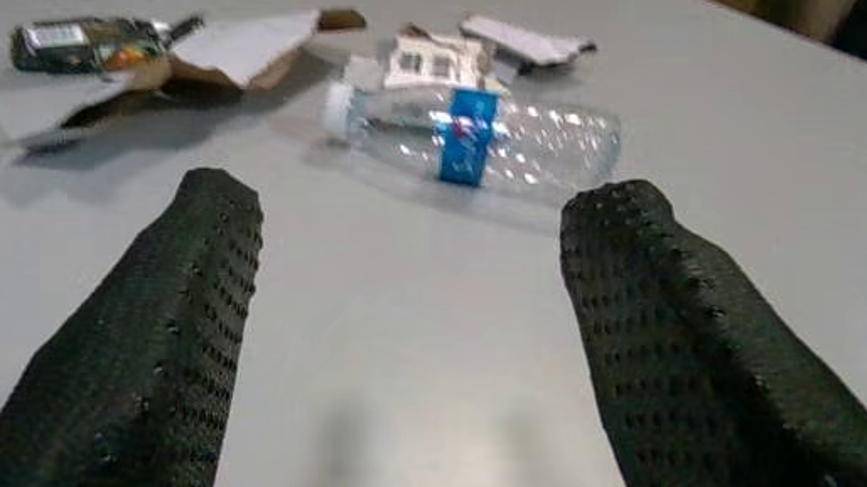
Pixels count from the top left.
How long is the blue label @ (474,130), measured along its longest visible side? 4.9 cm
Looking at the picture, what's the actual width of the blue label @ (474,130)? 2.5 cm
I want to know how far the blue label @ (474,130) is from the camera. 34.1 cm
